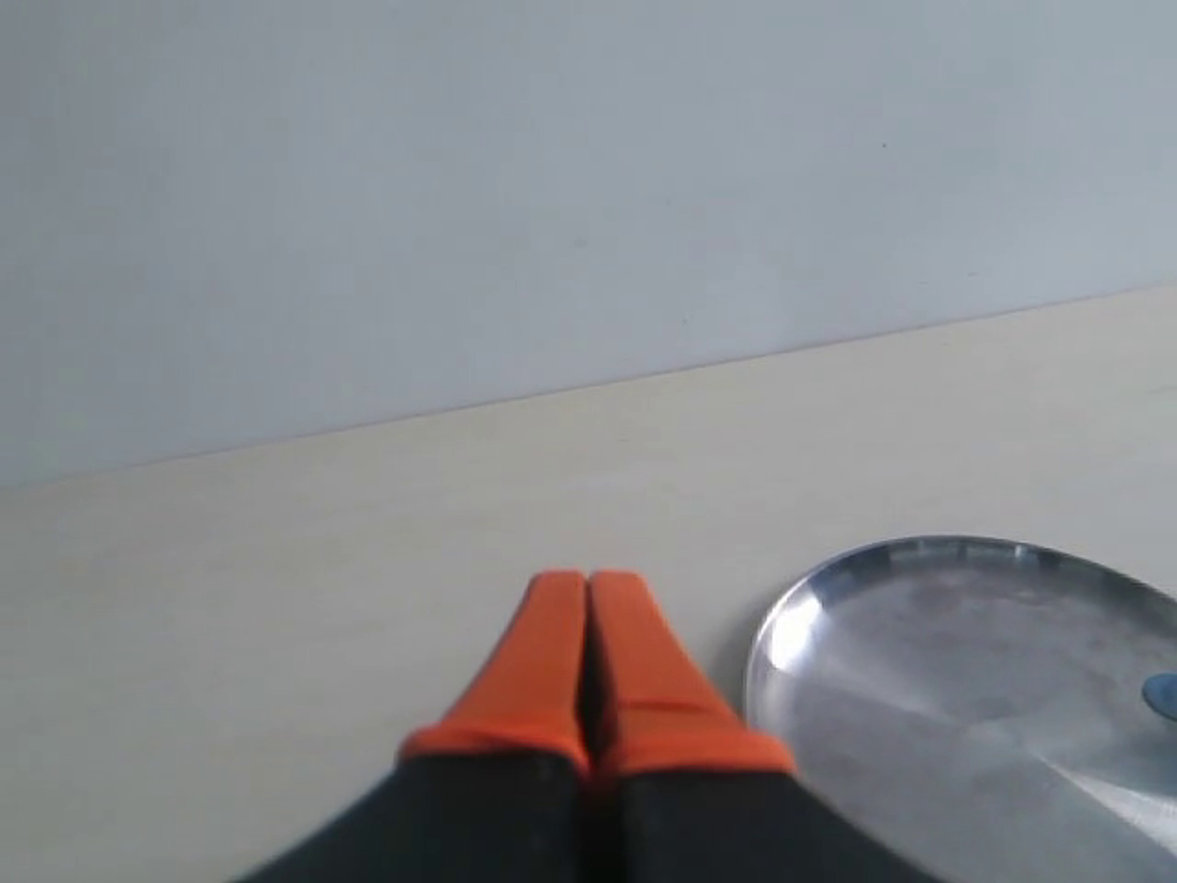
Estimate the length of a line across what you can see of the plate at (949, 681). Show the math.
Physical size ≈ 20.0 cm
Edge pixels: (745, 710), (1163, 710)
Size in the image = 1163 − 745 = 418 px
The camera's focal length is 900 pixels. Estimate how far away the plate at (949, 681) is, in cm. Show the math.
Depth = focal length × physical size / size in the image = 900 × 20.0 / 418 = 43.1 cm
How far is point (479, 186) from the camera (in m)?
0.619
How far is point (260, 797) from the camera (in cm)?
43.8
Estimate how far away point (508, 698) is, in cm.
8.4
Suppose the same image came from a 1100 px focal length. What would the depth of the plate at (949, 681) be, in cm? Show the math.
Depth = focal length × physical size / size in the image = 1100 × 20.0 / 418 = 52.6 cm
